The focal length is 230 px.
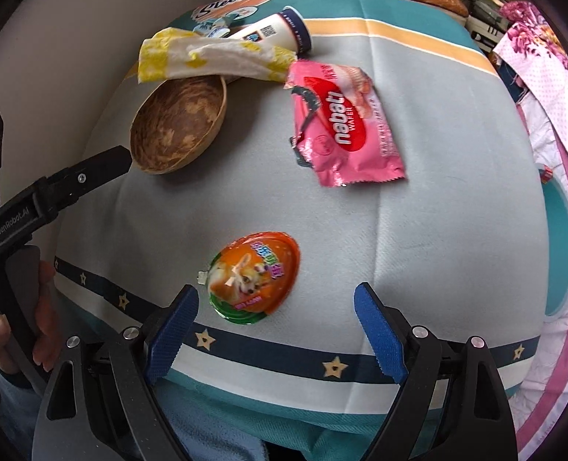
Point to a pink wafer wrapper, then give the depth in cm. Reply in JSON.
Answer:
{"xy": [348, 126], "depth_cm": 12.8}

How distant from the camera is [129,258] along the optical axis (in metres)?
0.169

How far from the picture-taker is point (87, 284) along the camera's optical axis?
0.575ft

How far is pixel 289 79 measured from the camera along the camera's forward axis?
13.8 cm

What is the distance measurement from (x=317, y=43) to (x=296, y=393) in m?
0.323

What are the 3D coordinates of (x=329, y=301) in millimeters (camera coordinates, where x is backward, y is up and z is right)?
(-134, -44, 28)

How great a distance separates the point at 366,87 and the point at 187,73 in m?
0.129

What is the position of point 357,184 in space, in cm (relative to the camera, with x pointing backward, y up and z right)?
(-14.6, 3.1, 5.0)

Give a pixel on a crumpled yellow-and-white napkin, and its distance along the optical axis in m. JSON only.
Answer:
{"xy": [206, 58], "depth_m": 0.119}

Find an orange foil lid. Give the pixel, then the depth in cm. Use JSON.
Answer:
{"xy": [256, 277], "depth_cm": 12.5}

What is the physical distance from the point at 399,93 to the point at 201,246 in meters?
0.211

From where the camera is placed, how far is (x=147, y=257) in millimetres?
165

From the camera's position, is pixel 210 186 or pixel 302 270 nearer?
pixel 302 270

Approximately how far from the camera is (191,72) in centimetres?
12.4

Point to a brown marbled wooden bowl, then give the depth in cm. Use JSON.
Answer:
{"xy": [177, 124], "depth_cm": 18.4}

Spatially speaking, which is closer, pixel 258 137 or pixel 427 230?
pixel 427 230

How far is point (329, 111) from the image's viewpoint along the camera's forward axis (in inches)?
4.89

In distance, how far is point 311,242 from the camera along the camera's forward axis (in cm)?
14.4

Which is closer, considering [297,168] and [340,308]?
[340,308]

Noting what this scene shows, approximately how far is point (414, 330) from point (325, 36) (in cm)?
28.5

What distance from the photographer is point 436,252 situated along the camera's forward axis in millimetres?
128
